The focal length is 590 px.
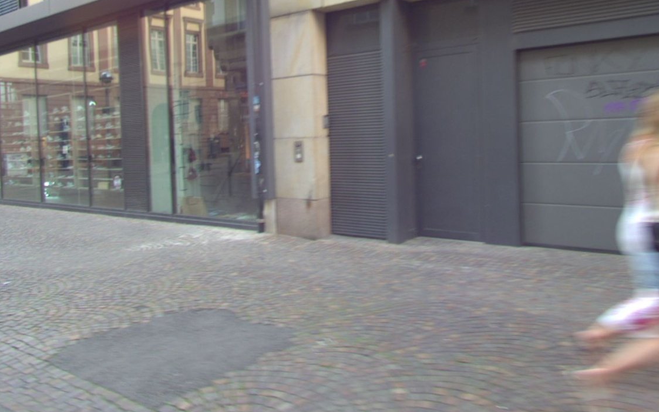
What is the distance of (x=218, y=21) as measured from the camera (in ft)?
31.3

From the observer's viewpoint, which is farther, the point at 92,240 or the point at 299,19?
the point at 92,240

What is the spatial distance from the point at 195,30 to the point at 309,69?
3.33 metres

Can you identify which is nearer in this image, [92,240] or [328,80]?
[328,80]

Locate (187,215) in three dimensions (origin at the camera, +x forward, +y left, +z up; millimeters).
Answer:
(10035, 2450, -168)

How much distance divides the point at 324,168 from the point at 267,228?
4.26 ft

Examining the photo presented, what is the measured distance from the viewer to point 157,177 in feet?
34.8

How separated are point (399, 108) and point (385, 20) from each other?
1.11 m

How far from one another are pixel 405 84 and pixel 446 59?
23.6 inches

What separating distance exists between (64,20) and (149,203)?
4029 mm

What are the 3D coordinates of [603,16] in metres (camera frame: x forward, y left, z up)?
(6.33, -2.93, 1.97)

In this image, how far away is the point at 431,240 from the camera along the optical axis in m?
7.73

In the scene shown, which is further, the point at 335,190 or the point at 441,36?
the point at 335,190

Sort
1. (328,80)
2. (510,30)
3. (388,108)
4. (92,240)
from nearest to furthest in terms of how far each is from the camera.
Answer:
(510,30), (388,108), (328,80), (92,240)

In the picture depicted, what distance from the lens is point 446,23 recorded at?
7411 mm

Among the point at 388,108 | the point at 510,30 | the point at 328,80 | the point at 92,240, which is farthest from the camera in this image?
the point at 92,240

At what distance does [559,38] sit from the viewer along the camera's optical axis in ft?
21.8

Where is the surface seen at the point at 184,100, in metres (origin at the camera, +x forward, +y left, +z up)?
(10.27, 2.60, 1.83)

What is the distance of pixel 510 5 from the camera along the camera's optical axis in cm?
690

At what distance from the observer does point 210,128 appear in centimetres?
1175

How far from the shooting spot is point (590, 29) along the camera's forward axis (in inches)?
254

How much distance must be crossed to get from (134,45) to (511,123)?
676cm

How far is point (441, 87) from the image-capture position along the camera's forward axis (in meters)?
7.52
